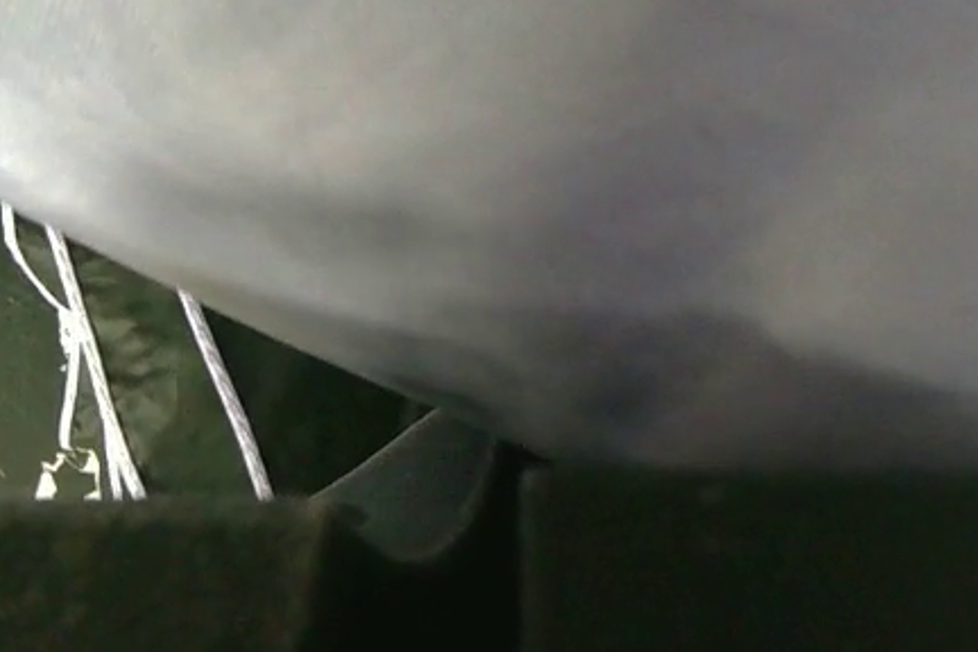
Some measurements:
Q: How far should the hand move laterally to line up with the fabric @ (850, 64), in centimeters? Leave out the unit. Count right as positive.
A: 3.1
